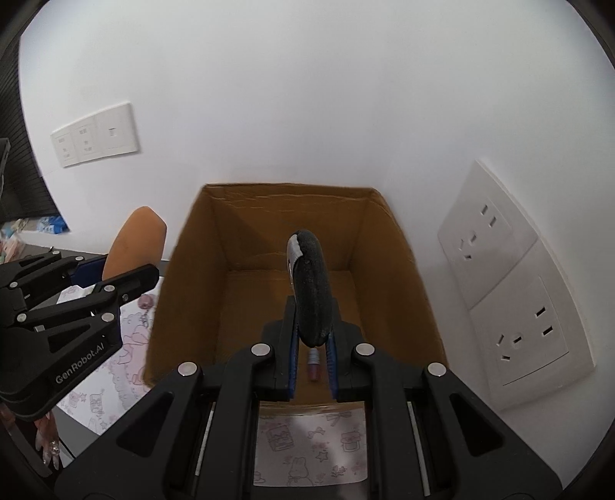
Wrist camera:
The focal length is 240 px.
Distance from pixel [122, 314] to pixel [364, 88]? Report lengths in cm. 61.9 centimetres
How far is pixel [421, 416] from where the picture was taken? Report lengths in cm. 6.2 centimetres
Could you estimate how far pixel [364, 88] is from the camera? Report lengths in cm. 23.6 centimetres
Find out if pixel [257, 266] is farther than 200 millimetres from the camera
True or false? True
